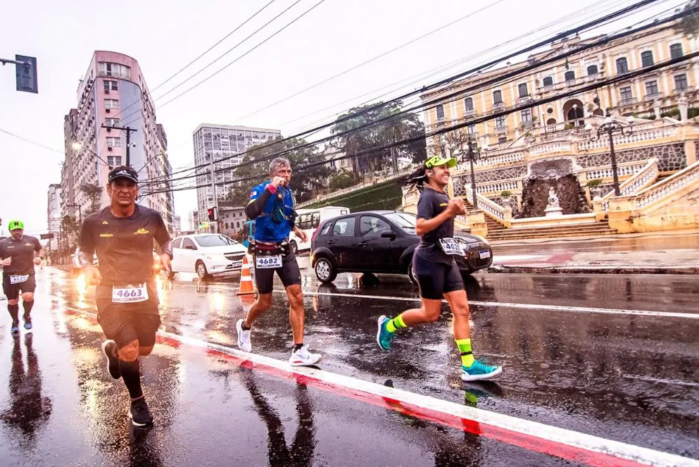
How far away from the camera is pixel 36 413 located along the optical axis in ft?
11.6

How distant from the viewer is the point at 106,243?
127 inches

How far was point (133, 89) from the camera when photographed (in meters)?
60.8

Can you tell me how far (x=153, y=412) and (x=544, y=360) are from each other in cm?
334

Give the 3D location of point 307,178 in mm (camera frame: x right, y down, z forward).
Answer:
(-7369, -9679, 74711)

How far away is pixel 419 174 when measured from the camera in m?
3.93

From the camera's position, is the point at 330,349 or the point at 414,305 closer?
the point at 330,349

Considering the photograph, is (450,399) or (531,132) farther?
(531,132)

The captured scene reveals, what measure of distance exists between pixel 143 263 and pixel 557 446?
3.00 meters

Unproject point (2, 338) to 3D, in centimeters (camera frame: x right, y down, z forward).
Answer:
(-557, 168, 672)

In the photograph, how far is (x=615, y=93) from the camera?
5240 centimetres

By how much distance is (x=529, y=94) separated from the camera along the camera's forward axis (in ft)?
183

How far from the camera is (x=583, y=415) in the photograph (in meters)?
2.89

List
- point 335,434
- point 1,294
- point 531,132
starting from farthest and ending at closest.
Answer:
point 531,132
point 1,294
point 335,434

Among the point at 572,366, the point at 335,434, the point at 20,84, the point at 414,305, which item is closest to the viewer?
the point at 335,434

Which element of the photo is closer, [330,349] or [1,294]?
[330,349]

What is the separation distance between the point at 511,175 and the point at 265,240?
32.5 meters

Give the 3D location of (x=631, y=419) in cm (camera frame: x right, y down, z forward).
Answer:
(171, 113, 281)

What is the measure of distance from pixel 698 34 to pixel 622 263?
30.1 m

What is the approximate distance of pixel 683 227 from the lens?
1942 centimetres

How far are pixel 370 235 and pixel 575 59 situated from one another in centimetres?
5264

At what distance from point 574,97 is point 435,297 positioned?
59.8 m

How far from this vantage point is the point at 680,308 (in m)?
5.66
